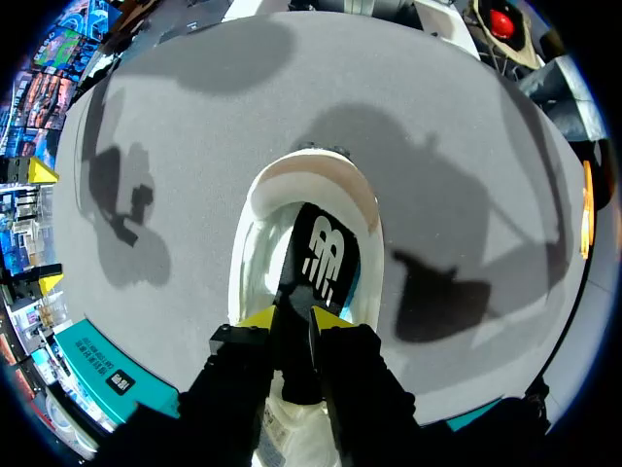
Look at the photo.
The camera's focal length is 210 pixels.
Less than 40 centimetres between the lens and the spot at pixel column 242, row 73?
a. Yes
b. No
a.
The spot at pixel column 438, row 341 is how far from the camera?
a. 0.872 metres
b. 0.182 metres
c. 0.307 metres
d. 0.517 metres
b.
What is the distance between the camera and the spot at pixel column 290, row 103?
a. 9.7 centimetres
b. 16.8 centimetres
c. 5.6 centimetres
b.
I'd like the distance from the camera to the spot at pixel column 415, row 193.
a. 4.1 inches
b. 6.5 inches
b.
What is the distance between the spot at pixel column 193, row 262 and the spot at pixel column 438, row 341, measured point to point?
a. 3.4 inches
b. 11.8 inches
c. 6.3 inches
b.
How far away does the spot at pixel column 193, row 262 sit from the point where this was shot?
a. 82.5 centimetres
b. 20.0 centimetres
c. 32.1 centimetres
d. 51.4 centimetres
b.
